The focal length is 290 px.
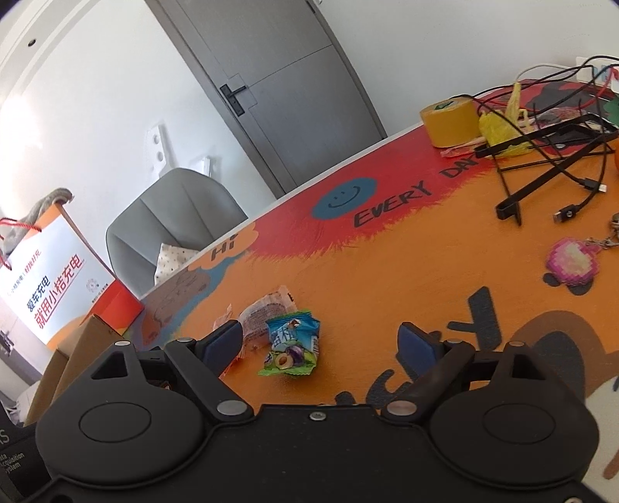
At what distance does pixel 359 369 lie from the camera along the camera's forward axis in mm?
176

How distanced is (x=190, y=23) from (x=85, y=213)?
153.5cm

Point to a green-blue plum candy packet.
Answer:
(292,344)

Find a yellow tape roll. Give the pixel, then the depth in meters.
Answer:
(451, 118), 0.307 meters

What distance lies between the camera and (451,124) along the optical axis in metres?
0.311

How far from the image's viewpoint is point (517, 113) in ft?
0.793

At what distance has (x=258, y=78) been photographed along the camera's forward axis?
1496 millimetres

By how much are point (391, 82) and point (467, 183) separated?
1271mm

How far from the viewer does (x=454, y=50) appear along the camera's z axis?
647 millimetres

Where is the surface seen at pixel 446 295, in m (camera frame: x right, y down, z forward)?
(0.088, 0.028, 0.184)

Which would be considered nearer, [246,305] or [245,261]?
[246,305]

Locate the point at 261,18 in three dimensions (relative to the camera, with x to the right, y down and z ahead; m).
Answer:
(-0.343, -1.436, 1.290)

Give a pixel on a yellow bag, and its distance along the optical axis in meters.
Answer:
[499, 128], 0.250 meters

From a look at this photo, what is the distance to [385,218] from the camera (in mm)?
289

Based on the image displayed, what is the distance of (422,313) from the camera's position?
184mm

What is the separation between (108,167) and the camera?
1538 mm

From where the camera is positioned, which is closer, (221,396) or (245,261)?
(221,396)

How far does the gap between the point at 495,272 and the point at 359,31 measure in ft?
4.819

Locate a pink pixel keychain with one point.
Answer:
(573, 267)

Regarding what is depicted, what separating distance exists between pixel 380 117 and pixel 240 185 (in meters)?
1.021

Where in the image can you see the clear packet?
[267,313]

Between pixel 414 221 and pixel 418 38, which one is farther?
pixel 418 38
